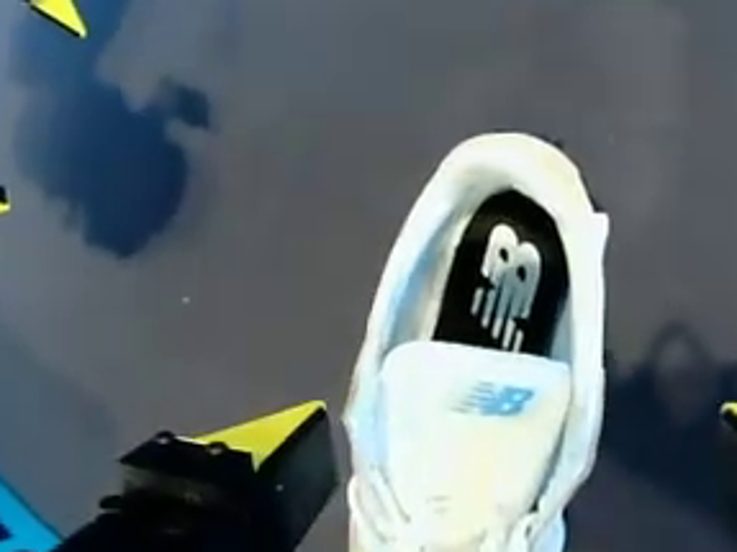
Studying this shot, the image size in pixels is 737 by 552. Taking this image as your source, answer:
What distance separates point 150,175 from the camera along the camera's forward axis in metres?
0.370

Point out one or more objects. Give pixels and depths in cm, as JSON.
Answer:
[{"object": "shoe", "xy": [476, 465], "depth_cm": 18.9}]

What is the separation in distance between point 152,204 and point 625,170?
31.3 cm

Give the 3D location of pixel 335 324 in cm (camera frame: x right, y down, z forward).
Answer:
(-2.0, 2.8, 31.4)

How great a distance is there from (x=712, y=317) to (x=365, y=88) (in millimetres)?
247

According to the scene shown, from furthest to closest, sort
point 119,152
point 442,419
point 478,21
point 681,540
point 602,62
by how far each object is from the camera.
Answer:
point 119,152 → point 478,21 → point 602,62 → point 681,540 → point 442,419

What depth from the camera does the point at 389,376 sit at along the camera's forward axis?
20.0 cm

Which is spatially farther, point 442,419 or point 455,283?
point 455,283

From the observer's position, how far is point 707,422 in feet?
0.808

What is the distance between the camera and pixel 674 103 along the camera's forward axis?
26.8cm

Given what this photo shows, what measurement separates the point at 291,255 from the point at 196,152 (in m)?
0.107

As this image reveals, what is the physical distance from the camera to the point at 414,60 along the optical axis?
319mm

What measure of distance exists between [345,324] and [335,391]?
0.128 feet

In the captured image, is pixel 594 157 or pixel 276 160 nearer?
pixel 594 157

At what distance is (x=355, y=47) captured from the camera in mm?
332

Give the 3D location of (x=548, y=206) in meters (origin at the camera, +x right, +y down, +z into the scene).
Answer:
(0.064, -0.024, 0.184)

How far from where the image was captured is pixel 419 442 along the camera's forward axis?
0.196 m

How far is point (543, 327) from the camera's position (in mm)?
238
